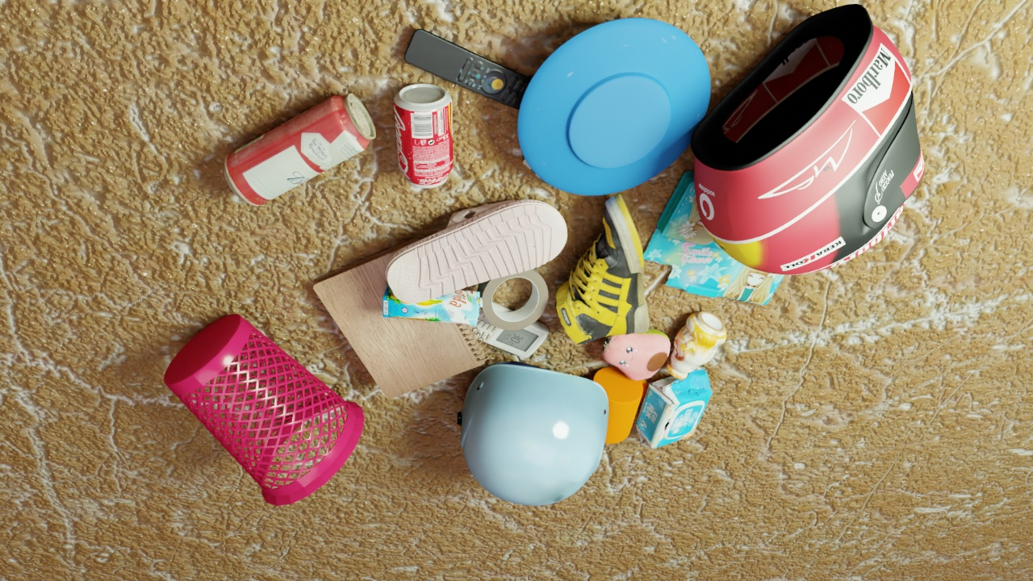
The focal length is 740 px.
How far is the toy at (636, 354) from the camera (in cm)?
110.9
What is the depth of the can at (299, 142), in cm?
83.4
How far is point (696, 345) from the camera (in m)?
1.075
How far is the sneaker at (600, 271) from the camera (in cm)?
98.2
